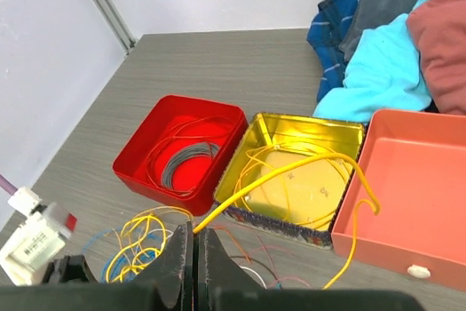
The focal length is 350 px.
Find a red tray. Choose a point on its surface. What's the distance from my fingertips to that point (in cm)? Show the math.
Where the fingertips would meet: pixel (198, 236), depth ≈ 14.9 cm
Red tray: pixel (217, 121), depth ≈ 63.0 cm
Ahead = object depth - fingertip depth = 63.0 - 14.9 = 48.1 cm
Right of the fingertips ≈ 2.7 cm
Down from the fingertips ≈ -15.0 cm
Straight-line distance = √(ahead² + right² + down²) = √(48.1² + 2.7² + (-15.0)²) = 50.5 cm
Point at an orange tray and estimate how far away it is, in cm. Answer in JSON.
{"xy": [422, 161], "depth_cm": 46.1}
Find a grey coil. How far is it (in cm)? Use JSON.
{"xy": [200, 149], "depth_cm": 61.1}
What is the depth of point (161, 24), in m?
0.86
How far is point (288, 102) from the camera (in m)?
0.61
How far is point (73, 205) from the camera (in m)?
0.67
